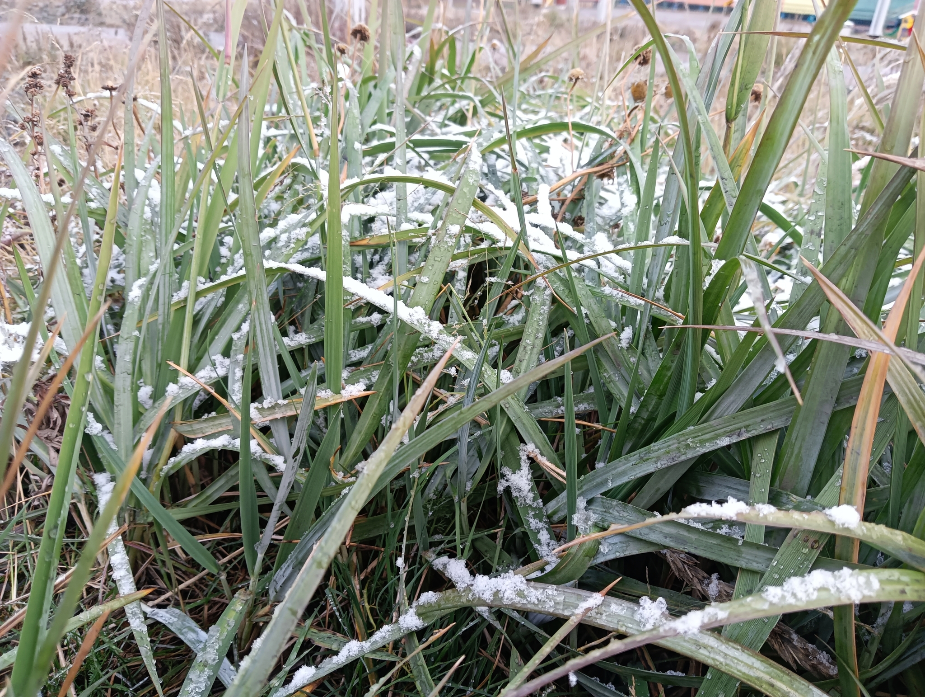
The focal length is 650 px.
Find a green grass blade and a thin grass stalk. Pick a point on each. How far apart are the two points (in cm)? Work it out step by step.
Green grass blade: at (247, 478), depth ≈ 37.0 cm
Thin grass stalk: at (63, 469), depth ≈ 31.7 cm
Gap in the image plane ≈ 7.4 cm
Depth gap = 37.0 − 31.7 = 5.3 cm
Total distance = √(gap in the image plane² + depth gap²) = √(7.4² + 5.3²) = 9.1 cm
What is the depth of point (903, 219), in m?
0.349
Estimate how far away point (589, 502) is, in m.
0.405
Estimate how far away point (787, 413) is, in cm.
36.8
